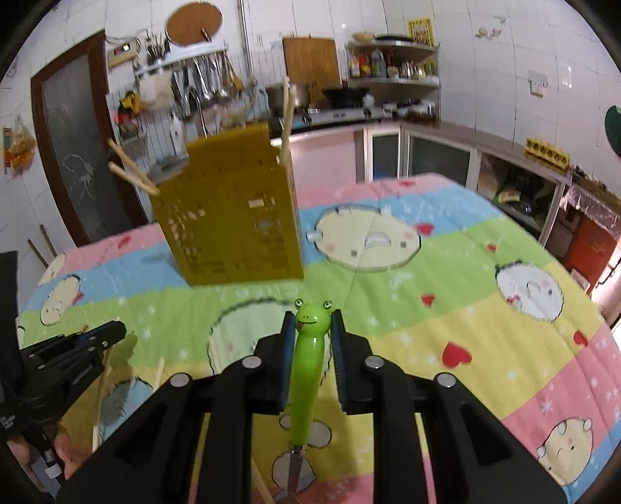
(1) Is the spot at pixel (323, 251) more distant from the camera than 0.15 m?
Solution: yep
